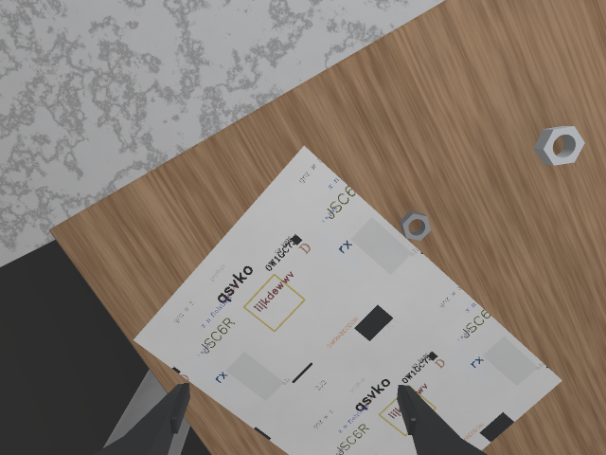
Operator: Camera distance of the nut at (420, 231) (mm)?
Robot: 329 mm
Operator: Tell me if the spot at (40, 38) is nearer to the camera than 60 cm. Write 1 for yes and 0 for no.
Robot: 0
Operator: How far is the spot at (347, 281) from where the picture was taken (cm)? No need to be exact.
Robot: 34 cm
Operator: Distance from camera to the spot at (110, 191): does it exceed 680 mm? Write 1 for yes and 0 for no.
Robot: 1
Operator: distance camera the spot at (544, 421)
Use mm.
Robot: 379 mm
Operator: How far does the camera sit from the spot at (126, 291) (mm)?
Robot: 343 mm
